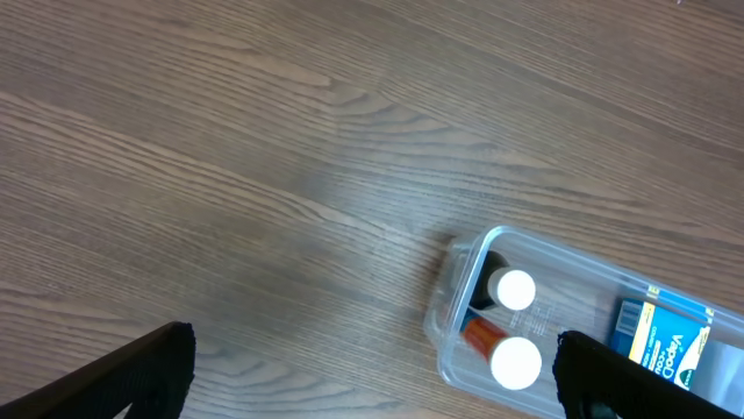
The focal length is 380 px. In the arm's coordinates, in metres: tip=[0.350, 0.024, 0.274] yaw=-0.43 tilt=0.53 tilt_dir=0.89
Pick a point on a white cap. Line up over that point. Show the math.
White cap: at (515, 356)
Going straight down, the gripper lands at: (331, 259)
Gap right in the image ≈ 0.118 m
Gap up in the image ≈ -0.054 m
Image right, in the arm's axes = (cos(yaw), sin(yaw)) = (cos(-0.43), sin(-0.43)) = (0.909, -0.417)
Image up, in the arm's axes = (-sin(yaw), cos(yaw)) = (0.417, 0.909)
Move = gap right × image right + gap up × image up = 0.118 × (0.909, -0.417) + (-0.054) × (0.417, 0.909) = (0.085, -0.098) m
New position = tip + move = (0.350, 0.024) + (0.085, -0.098) = (0.435, -0.074) m
Length of the move = √(0.085² + (-0.098)²) = 0.130 m
Lined up to begin with (within 0.02 m)? 0.130 ≥ 0.02, so no
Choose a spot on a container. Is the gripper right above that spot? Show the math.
Container: at (582, 285)
Going straight down, the gripper lands at: (331, 259)
Gap right in the image ≈ 0.272 m
Gap up in the image ≈ -0.028 m
Image right, in the arm's axes = (cos(yaw), sin(yaw)) = (cos(-0.43), sin(-0.43)) = (0.909, -0.417)
Image up, in the arm's axes = (-sin(yaw), cos(yaw)) = (0.417, 0.909)
Move = gap right × image right + gap up × image up = 0.272 × (0.909, -0.417) + (-0.028) × (0.417, 0.909) = (0.236, -0.139) m
New position = tip + move = (0.350, 0.024) + (0.236, -0.139) = (0.586, -0.115) m
Length of the move = √(0.236² + (-0.139)²) = 0.274 m
Lined up (within 0.02 m)? 0.274 ≥ 0.02, so no
